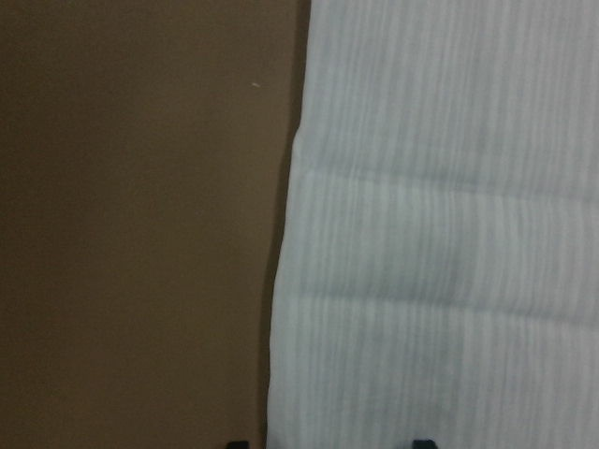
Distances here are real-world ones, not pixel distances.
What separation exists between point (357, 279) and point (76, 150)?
0.114 metres

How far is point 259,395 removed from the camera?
155 millimetres

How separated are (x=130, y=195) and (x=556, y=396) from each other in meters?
0.167

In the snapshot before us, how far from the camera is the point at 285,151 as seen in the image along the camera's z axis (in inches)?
6.27

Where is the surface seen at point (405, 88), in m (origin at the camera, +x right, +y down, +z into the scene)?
(0.038, -0.050, 0.157)

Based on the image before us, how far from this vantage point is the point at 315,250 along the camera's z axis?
15.5cm

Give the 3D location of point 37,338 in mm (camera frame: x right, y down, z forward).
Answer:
(-96, 41, 158)

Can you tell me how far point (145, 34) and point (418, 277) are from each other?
13.5cm

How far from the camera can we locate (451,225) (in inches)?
6.09

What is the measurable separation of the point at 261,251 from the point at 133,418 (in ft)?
0.248

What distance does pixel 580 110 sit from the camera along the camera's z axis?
154 mm

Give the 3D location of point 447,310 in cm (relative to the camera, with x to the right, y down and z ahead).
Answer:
(5.2, 2.9, 15.3)

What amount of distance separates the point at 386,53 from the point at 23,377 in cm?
17.7

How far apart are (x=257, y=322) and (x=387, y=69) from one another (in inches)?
4.04

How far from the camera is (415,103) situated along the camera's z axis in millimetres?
157

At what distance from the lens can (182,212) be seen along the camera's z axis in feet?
0.521

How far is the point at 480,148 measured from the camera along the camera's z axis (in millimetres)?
155

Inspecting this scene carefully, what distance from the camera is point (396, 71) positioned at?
0.158 meters
